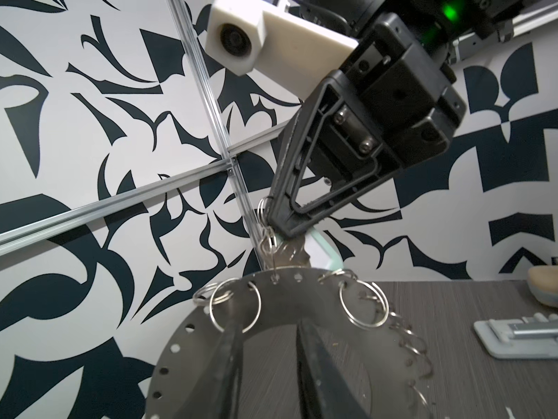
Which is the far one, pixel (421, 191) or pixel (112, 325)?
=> pixel (421, 191)
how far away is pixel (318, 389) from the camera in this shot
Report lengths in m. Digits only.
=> 0.058
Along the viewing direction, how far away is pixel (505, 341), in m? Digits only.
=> 0.383
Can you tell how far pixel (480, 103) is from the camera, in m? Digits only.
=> 0.487
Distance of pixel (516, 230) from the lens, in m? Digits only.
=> 0.534
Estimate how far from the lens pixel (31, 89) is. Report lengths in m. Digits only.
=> 0.393
